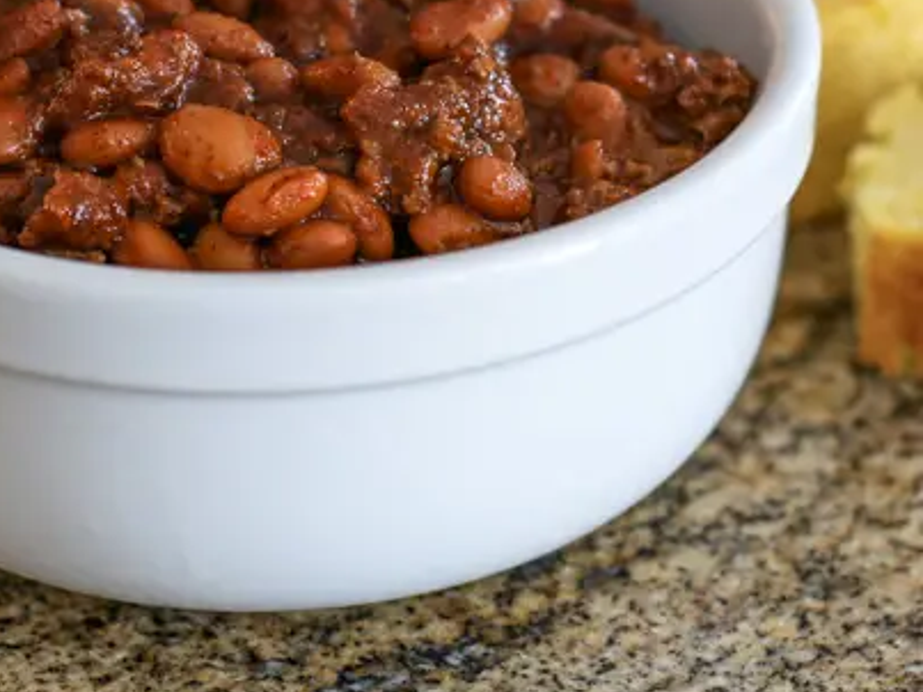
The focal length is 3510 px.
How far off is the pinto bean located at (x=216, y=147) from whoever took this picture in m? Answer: 0.437 metres.
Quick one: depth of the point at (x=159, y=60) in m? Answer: 0.450 metres.
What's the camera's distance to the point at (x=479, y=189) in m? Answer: 0.439 metres.
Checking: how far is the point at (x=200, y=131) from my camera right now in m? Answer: 0.438 metres.
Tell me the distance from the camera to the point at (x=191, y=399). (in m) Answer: 0.418 metres.
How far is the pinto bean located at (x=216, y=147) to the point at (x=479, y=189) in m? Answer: 0.033 metres.
